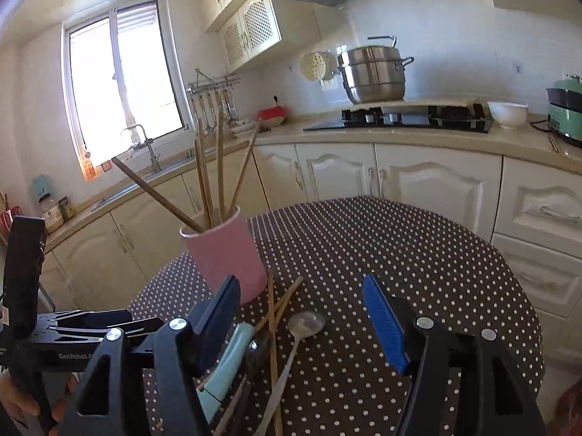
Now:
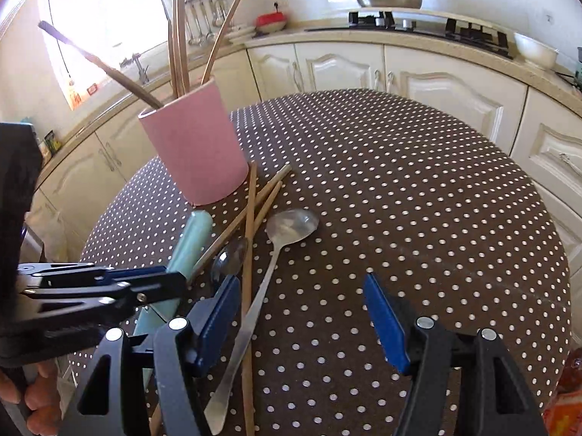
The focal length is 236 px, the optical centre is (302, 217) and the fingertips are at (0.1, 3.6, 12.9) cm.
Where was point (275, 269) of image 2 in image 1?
[296, 354]
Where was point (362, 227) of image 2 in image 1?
[357, 321]
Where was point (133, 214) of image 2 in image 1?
[167, 307]
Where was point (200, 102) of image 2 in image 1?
[232, 229]
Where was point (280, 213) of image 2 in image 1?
[296, 314]
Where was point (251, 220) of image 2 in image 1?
[272, 318]
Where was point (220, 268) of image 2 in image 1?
[252, 354]
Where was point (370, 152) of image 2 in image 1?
[364, 261]
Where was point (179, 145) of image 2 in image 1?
[215, 261]
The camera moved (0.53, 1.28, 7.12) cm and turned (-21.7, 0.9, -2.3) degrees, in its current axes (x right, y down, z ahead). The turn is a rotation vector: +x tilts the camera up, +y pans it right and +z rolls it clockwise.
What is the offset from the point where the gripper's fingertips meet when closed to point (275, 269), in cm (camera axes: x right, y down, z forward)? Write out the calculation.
Same point in image 1: (296, 354)
Lens distortion: too large to triangulate
Depth: about 16.3 cm
Right of the camera = (x - centre x) * depth / focal length = (275 - 302) * 16.3 / 236 = -1.9 cm
Down from the camera = (y - centre y) * depth / focal length = (269 - 217) * 16.3 / 236 = 3.6 cm
From the fingertips = (right, down, depth) - fingertips = (-1.9, 3.6, 16.3) - (0.1, 3.6, 12.9) = (-2.0, 0.0, 3.4) cm
If I closed now, would that point be between the fingertips? no
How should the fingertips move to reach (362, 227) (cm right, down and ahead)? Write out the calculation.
Same point in image 1: (357, 321)
Lens distortion: too large to triangulate
Depth: about 17.2 cm
Right of the camera = (x - centre x) * depth / focal length = (362 - 302) * 17.2 / 236 = 4.4 cm
Down from the camera = (y - centre y) * depth / focal length = (227 - 217) * 17.2 / 236 = 0.7 cm
From the fingertips = (right, down, depth) - fingertips = (4.4, 0.7, 17.2) - (0.1, 3.6, 12.9) = (4.3, -2.9, 4.3) cm
If I closed now, would that point be between the fingertips? no
